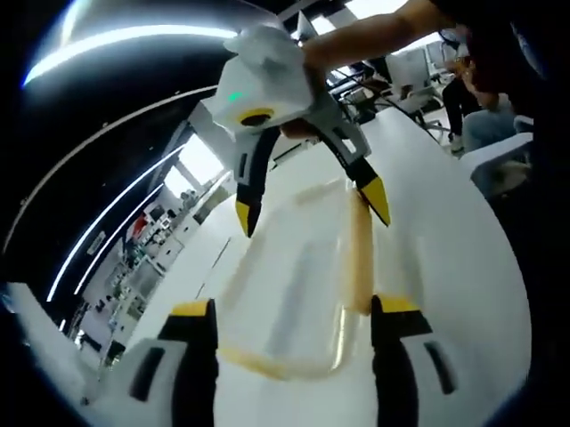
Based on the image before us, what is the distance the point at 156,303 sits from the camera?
0.590 m

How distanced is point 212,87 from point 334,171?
4807 millimetres

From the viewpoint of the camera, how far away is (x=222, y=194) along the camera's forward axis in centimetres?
299.6

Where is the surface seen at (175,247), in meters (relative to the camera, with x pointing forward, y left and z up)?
(2.003, 1.410, -0.434)

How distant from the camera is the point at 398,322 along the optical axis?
0.068 m

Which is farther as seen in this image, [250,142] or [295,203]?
[295,203]

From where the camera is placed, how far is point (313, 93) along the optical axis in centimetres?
13.1

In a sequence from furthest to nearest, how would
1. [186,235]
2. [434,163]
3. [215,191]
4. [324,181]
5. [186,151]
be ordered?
[186,151]
[215,191]
[186,235]
[324,181]
[434,163]

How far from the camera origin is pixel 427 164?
0.728 feet

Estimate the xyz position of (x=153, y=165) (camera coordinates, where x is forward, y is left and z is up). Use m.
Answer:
(4.407, 4.054, 1.432)

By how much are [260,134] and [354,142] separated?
0.289ft

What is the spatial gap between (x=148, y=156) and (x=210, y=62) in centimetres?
284.8

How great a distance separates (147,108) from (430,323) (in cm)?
364.2

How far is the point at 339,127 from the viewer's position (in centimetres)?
14.2

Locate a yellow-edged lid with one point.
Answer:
[298,294]

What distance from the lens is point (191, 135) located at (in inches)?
206.66

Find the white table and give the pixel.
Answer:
(463, 258)

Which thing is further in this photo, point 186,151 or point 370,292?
point 186,151

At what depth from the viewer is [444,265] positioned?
0.119 m
